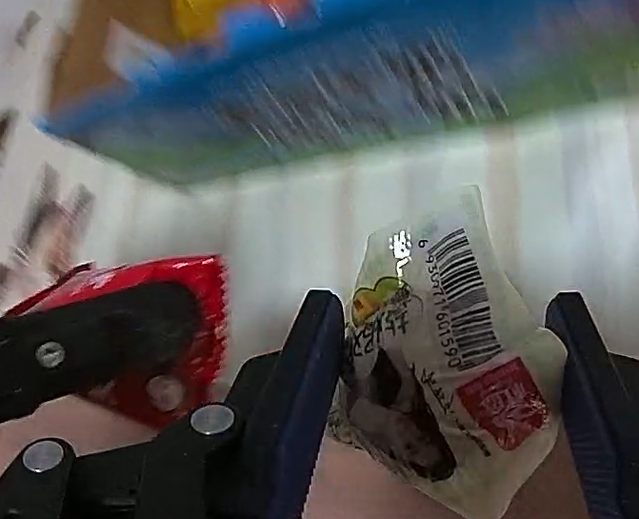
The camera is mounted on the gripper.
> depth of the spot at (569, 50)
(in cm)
Roughly 16.1cm from the viewpoint.
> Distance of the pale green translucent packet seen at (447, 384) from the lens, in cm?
10.9cm from the camera.
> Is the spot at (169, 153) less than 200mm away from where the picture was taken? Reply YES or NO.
NO
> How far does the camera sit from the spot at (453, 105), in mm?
204mm.
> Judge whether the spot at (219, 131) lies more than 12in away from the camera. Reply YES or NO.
NO
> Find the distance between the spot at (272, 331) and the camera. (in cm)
27.2cm from the camera.
